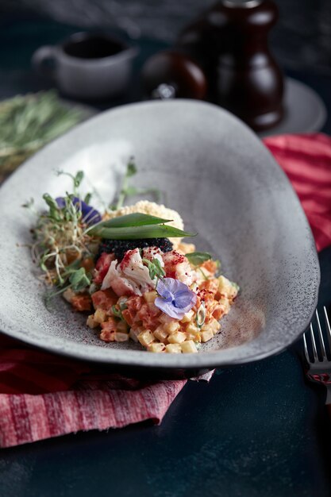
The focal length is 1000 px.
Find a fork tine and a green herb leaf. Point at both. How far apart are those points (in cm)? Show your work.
Fork tine: at (321, 337), depth ≈ 63.8 cm
Green herb leaf: at (140, 232), depth ≈ 66.4 cm
Offset in the image plane ≈ 13.4 cm
Depth offset = 66.4 - 63.8 = 2.6 cm
Total distance = √(offset in the image plane² + depth offset²) = √(13.4² + 2.6²) = 13.6 cm
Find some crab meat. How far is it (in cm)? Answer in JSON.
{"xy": [136, 269], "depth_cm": 62.8}
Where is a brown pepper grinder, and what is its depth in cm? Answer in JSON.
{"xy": [173, 77], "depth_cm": 88.9}
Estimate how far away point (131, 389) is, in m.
0.61
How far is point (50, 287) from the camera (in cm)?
67.8
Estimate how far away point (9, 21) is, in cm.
120.0
